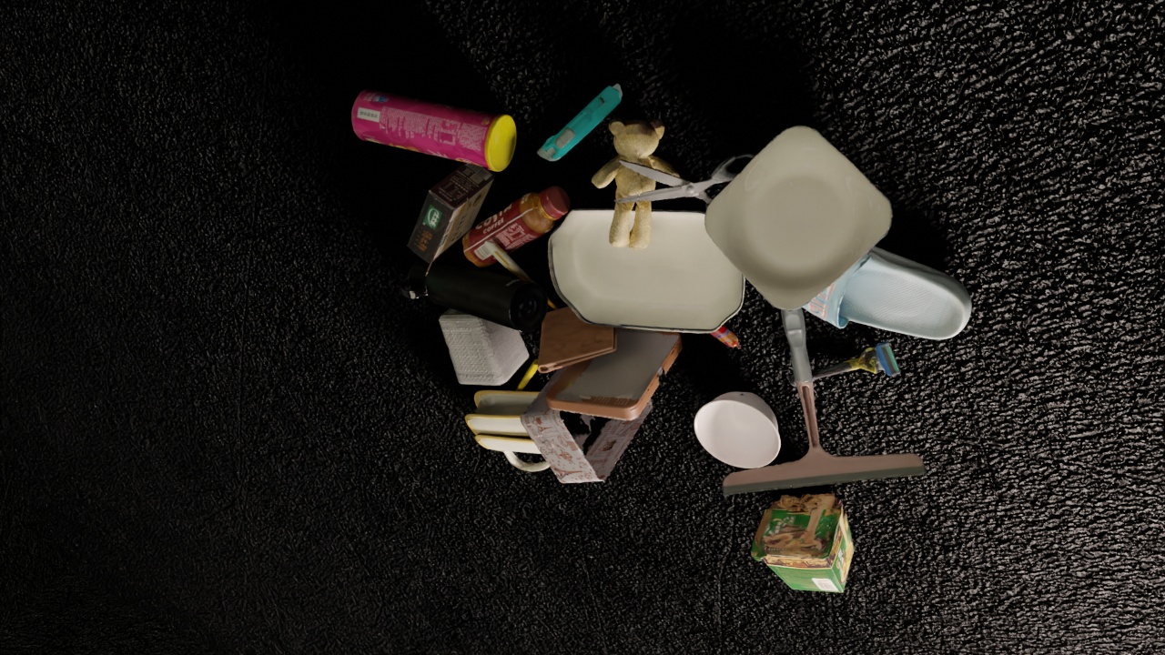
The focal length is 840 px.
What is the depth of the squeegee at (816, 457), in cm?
104.3
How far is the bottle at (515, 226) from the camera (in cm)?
112.0
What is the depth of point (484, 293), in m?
1.138
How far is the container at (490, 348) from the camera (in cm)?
125.7
